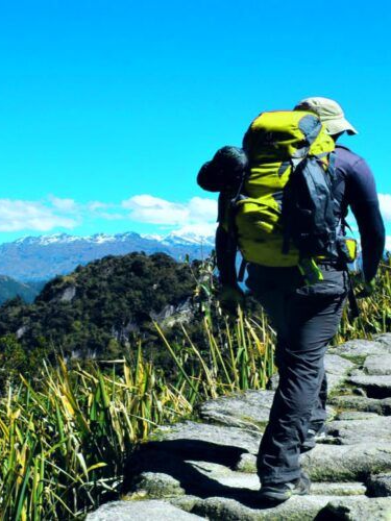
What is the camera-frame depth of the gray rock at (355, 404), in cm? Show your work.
Edges: (329, 401), (381, 406)
Physical size across the view ≈ 30.3 cm
Size in pixels = √((381 - 329)² + (406 - 401)²) = 52 px
Focal length ≈ 730 px
Distance from the camera = focal length × physical size / size in pixels = 730 × 30.3 / 52 = 425.4 cm
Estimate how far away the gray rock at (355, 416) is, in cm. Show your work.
Edges: (335, 416), (381, 416)
Physical size across the view ≈ 25.1 cm
Size in pixels = 381 - 335 = 46 px
Distance from the camera = focal length × physical size / size in pixels = 730 × 25.1 / 46 = 398.3 cm
